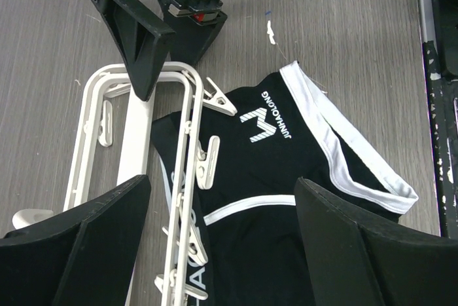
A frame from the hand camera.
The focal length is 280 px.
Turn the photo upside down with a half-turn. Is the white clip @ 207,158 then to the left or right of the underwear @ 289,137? right
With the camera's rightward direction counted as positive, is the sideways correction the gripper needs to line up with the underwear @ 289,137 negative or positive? positive
